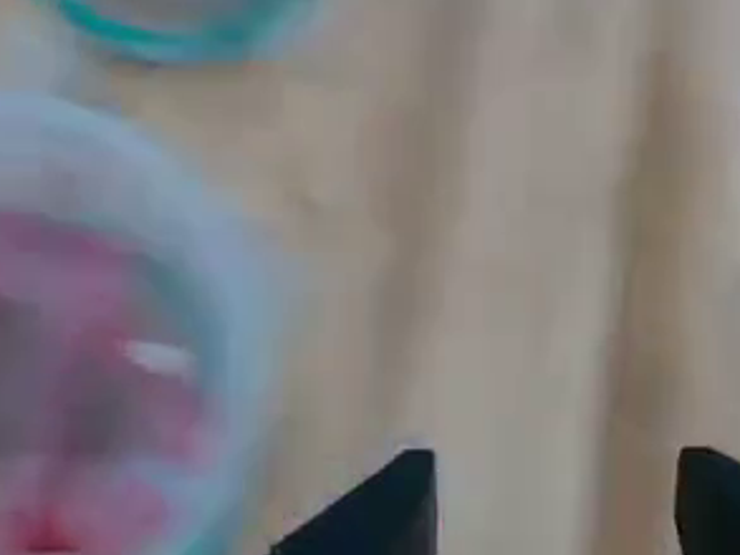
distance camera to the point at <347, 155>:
324 mm
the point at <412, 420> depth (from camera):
284 mm
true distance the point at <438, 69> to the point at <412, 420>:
145 mm
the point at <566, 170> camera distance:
321 mm
